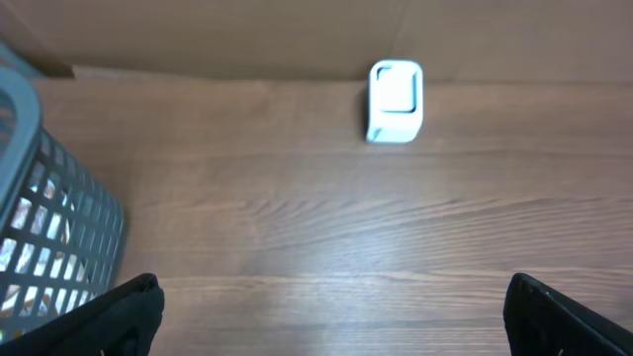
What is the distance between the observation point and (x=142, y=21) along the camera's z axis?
1.816 ft

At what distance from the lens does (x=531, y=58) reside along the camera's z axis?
60.2 cm

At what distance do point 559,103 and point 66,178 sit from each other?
32.99 inches

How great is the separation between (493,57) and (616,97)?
0.304m

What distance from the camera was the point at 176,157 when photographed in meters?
0.565

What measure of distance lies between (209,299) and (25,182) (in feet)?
0.955

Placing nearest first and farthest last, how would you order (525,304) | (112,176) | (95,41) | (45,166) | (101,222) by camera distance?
(525,304)
(45,166)
(101,222)
(112,176)
(95,41)

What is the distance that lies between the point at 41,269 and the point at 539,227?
0.692 m

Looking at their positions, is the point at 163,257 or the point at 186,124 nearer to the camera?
the point at 163,257

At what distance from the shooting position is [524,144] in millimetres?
608

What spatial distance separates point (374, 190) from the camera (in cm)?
56.0

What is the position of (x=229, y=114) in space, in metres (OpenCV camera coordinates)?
(-0.166, -0.122, 0.603)

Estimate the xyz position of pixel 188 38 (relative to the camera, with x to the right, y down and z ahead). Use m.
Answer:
(-0.237, -0.257, 0.583)

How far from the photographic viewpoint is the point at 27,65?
0.661 meters

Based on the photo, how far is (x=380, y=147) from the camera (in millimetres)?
592

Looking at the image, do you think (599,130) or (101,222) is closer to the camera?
(101,222)

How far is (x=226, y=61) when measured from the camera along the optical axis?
2.083ft

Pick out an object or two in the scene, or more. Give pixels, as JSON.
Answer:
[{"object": "grey mesh basket", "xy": [59, 227]}]
